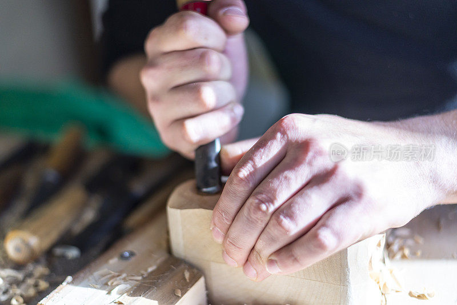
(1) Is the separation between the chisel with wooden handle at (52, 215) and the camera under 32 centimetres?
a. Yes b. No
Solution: b. No
